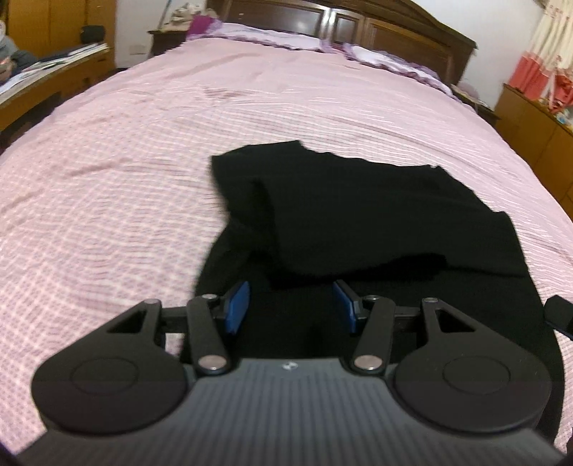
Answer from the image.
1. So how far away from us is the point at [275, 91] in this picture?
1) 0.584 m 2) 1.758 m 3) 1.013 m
1
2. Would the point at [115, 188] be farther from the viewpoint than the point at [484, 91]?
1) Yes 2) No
2
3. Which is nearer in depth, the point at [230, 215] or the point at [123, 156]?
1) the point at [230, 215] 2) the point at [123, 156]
1
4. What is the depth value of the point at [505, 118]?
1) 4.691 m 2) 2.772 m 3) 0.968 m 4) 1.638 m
4
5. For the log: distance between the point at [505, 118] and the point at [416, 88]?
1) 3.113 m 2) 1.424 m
2
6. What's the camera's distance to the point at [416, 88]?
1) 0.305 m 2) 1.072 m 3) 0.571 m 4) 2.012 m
2
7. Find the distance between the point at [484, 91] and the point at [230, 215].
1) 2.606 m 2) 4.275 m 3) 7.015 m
1
